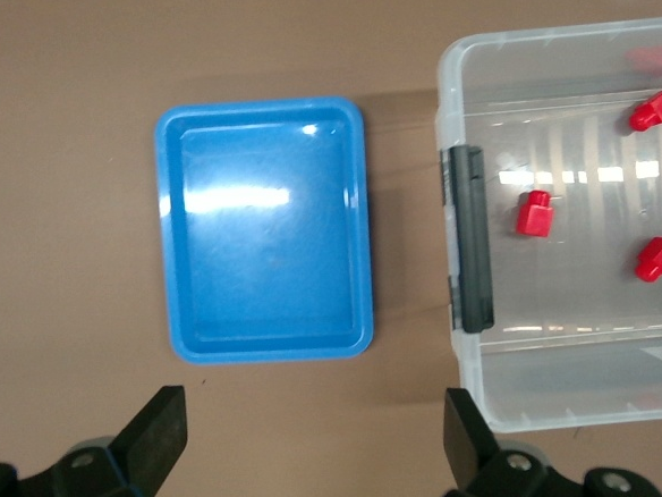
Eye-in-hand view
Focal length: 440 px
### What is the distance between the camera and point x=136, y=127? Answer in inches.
Approx. 23.5 in

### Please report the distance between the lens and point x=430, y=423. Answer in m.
Approx. 0.604 m

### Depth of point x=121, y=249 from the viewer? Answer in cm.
Approx. 60.6 cm

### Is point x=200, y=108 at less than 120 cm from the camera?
Yes

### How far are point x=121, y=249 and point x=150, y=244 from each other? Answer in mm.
Approx. 40 mm

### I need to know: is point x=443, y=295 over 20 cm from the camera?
Yes

